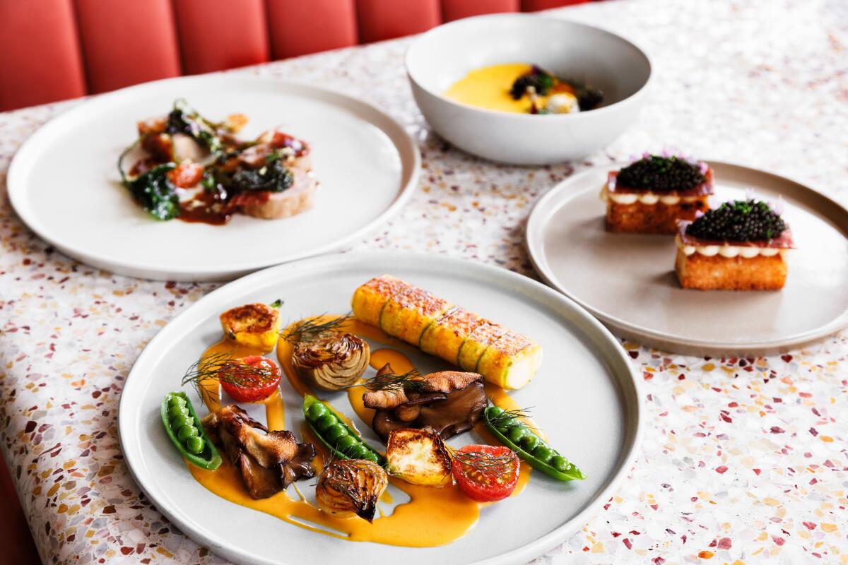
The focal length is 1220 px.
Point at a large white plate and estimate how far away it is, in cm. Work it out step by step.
Location: (242, 246)
Endpoints: (11, 192), (418, 162)
Size in pixels = sqrt((418 - 11)**2 + (192 - 162)**2) = 408 px
Physical size ~ 27.6 cm
Distance = focal length * physical size / size in pixels = 1220 * 27.6 / 408 = 82.5 cm
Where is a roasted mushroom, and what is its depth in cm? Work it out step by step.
Location: (427, 402)
Endpoints: (365, 405), (487, 400)
Size in pixels = sqrt((487 - 365)**2 + (405 - 400)**2) = 122 px
Physical size ~ 6.3 cm
Distance = focal length * physical size / size in pixels = 1220 * 6.3 / 122 = 63.0 cm
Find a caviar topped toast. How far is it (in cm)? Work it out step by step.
Location: (733, 248)
Endpoints: (675, 258), (791, 239)
Size in pixels = sqrt((791 - 675)**2 + (258 - 239)**2) = 118 px
Physical size ~ 6.9 cm
Distance = focal length * physical size / size in pixels = 1220 * 6.9 / 118 = 71.3 cm
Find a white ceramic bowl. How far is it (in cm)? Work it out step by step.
Location: (535, 49)
Endpoints: (410, 78), (645, 92)
Size in pixels = sqrt((645 - 410)**2 + (92 - 78)**2) = 235 px
Physical size ~ 17.1 cm
Distance = focal length * physical size / size in pixels = 1220 * 17.1 / 235 = 88.8 cm
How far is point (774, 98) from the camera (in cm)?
95.3
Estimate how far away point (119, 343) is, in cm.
69.3
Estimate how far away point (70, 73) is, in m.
1.102
